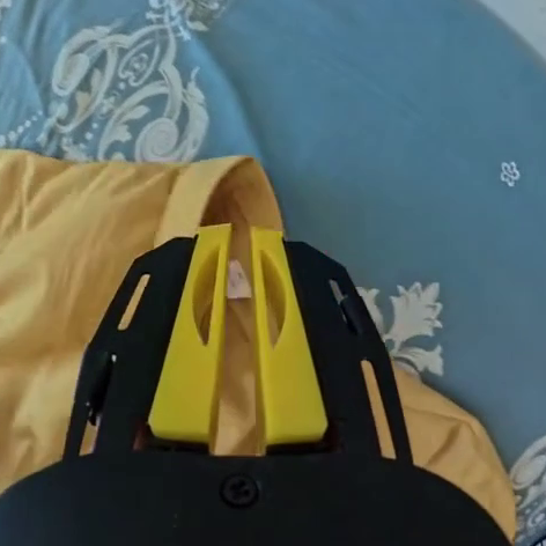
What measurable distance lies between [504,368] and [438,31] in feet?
1.295

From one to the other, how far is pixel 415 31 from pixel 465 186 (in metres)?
0.183

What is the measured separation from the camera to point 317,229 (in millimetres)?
328

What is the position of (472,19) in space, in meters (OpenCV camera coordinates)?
(0.251, -0.292, 0.273)

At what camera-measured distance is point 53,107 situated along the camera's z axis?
334 millimetres

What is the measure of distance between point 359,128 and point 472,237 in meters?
0.166

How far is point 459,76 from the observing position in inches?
11.30

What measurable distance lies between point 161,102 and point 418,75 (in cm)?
29.1

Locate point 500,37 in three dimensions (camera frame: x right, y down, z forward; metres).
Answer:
(0.286, -0.271, 0.272)

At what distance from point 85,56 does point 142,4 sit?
105mm

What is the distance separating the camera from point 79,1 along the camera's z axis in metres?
0.309

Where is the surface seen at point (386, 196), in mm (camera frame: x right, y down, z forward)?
(118, -76, 316)

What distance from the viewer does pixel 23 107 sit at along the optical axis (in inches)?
13.30

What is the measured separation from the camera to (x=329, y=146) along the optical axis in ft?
1.031

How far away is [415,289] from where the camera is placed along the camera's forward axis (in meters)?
0.326

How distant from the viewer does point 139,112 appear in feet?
1.074

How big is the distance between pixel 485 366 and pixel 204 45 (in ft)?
1.613

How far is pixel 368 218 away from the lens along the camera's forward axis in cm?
32.1
